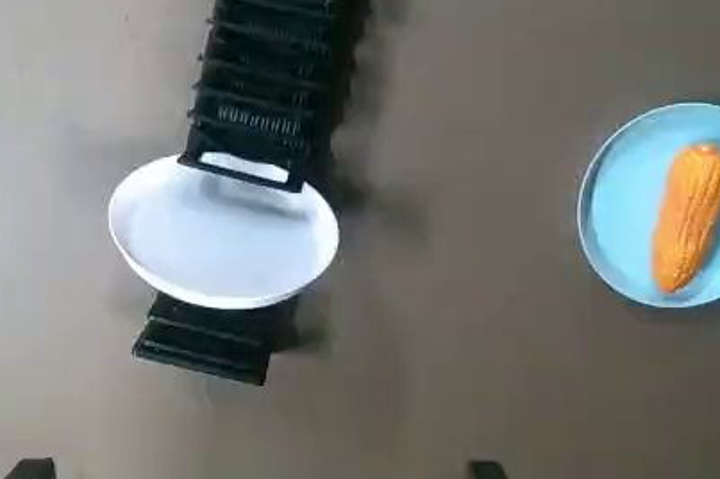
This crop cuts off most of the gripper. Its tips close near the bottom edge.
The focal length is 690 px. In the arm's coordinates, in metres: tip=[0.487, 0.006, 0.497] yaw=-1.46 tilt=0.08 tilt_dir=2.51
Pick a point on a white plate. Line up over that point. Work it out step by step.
White plate: at (224, 243)
Going straight down, the gripper lands at: (325, 191)
Error right in the picture ≈ -0.080 m
Error up in the picture ≈ -0.032 m
Picture right, in the arm's axes = (cos(yaw), sin(yaw)) = (cos(-1.46), sin(-1.46)) = (0.111, -0.994)
Picture up, in the arm's axes = (-sin(yaw), cos(yaw)) = (0.994, 0.111)
Move = error right × picture right + error up × picture up = -0.080 × (0.111, -0.994) + (-0.032) × (0.994, 0.111) = (-0.041, 0.076) m
Goal = tip + move = (0.487, 0.006) + (-0.041, 0.076) = (0.446, 0.082) m
Length of the move = √((-0.041)² + 0.076²) = 0.086 m
Lined up already (within 0.02 m)? 0.086 ≥ 0.02, so no
